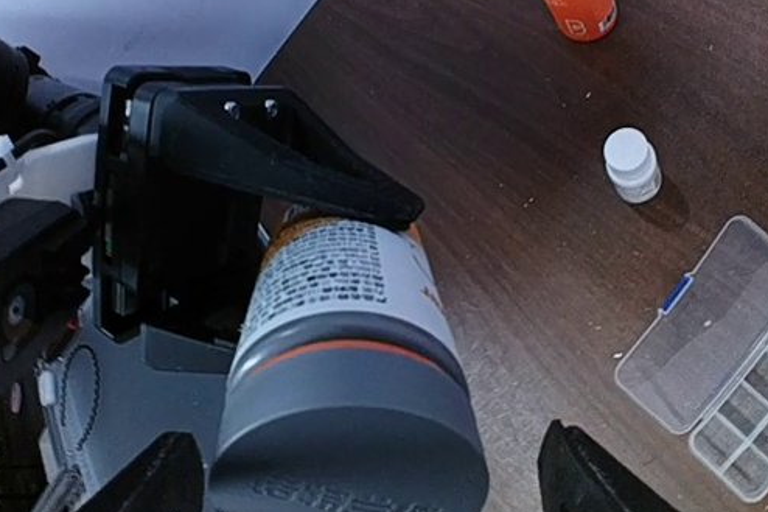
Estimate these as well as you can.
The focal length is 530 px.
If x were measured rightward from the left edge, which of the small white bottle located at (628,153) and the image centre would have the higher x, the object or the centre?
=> the object
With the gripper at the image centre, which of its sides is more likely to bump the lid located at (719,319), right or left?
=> right
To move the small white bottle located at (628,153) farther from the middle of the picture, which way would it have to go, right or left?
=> right
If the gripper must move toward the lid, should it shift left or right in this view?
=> right
